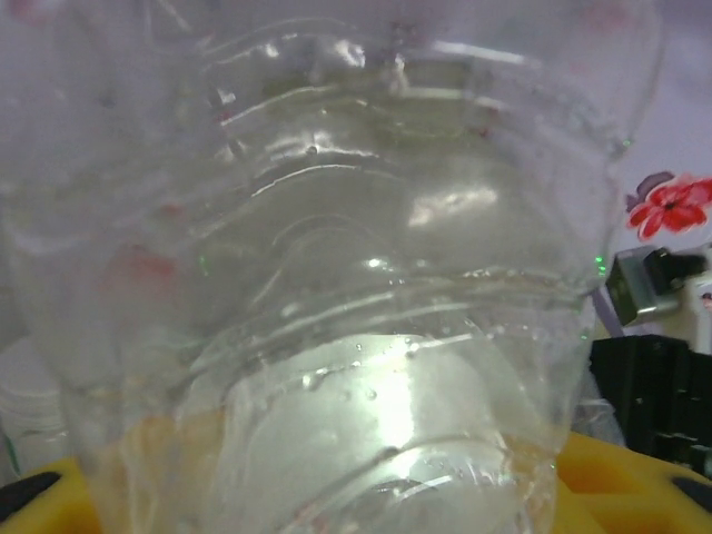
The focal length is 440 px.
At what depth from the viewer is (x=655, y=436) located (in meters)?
0.193

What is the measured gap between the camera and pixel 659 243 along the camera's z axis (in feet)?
1.953

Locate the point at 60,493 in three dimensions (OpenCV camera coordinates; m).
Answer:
(-0.040, 0.031, 0.059)

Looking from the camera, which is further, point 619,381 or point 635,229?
point 635,229

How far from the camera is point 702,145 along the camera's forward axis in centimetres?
53.2

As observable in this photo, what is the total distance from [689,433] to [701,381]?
0.080ft

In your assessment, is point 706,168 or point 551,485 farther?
point 706,168

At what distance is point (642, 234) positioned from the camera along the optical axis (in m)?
0.610

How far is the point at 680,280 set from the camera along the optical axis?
242mm

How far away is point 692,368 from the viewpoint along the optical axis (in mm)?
199

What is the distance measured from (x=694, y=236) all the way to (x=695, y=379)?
1.539ft

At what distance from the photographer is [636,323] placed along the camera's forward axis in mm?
264

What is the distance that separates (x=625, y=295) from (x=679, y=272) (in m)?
0.031

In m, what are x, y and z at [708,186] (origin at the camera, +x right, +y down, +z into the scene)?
(0.436, -0.099, 0.536)

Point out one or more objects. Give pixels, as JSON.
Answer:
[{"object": "clear bottle", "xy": [367, 335]}]

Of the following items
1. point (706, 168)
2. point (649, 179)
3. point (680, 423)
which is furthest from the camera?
point (649, 179)

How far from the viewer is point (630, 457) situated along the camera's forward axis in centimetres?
6.8
